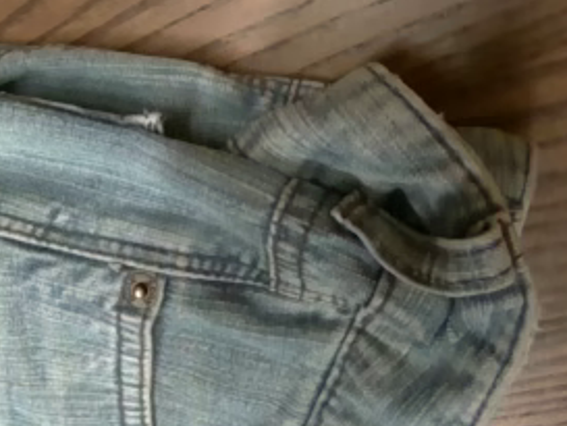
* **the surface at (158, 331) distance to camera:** 8 in
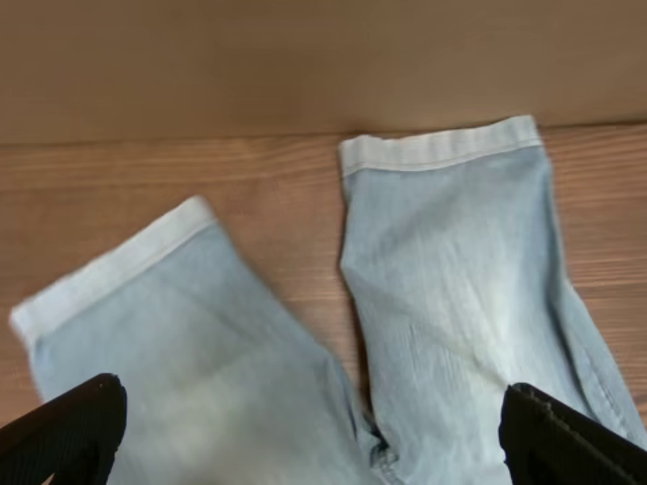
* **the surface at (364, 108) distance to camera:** 15 in
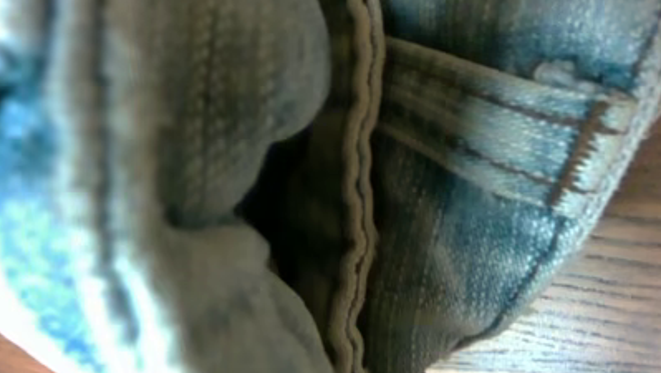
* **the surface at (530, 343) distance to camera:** 9 in
